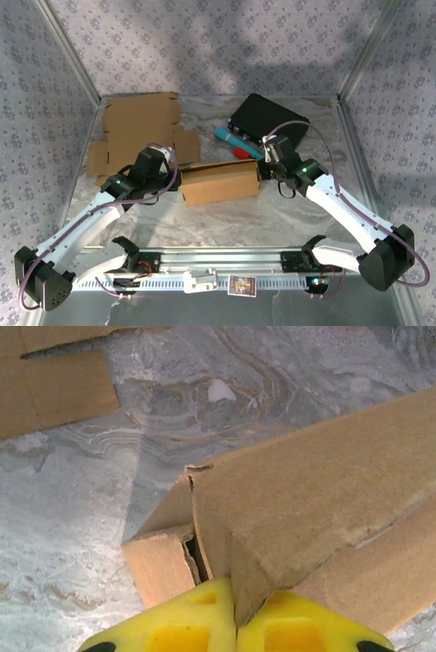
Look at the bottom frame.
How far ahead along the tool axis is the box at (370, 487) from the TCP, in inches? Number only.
0.7
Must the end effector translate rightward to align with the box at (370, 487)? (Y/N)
Y
